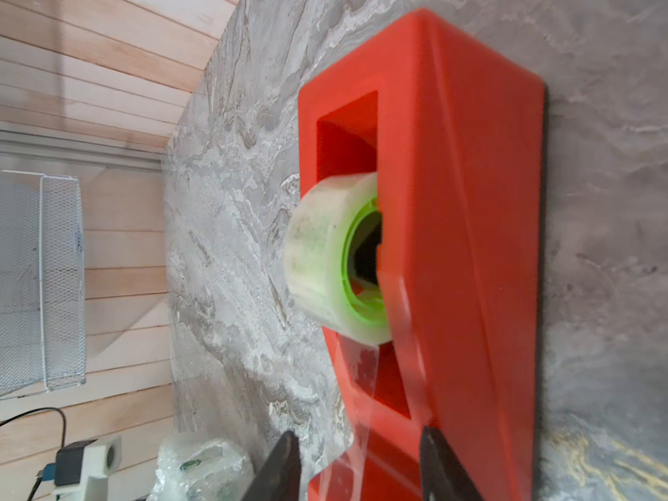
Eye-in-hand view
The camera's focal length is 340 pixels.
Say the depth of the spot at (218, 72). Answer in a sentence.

The depth is 41.9 cm.

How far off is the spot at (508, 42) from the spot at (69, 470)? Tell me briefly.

Around 47.1 cm, point to point.

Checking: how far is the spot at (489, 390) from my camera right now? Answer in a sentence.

It's about 10.0 cm away.

